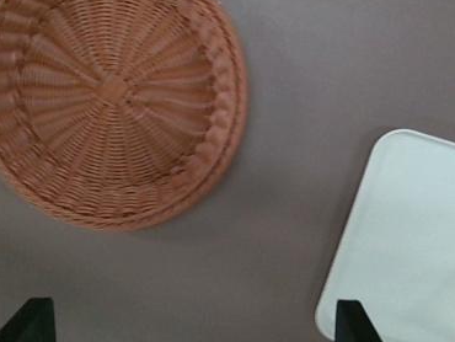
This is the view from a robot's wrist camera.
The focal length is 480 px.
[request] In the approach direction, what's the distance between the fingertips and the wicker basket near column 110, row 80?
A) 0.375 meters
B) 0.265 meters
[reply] A
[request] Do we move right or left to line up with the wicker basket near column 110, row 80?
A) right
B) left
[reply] B
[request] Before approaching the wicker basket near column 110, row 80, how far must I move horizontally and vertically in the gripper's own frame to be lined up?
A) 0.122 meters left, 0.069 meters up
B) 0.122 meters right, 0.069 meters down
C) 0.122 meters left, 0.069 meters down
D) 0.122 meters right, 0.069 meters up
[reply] A
